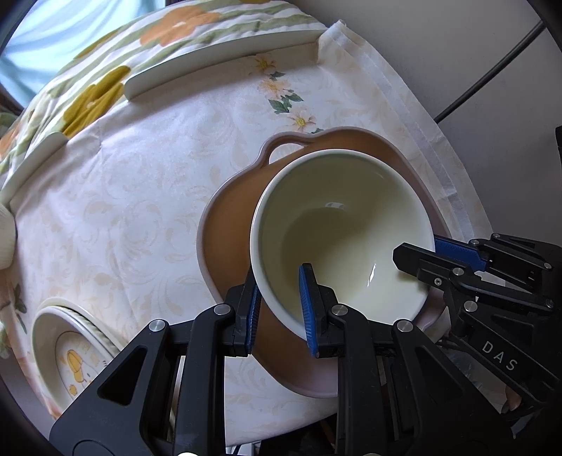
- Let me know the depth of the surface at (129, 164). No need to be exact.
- About 17 cm.
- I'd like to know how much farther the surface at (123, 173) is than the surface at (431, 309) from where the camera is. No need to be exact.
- About 6 cm.
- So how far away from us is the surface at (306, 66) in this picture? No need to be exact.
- About 22 cm.
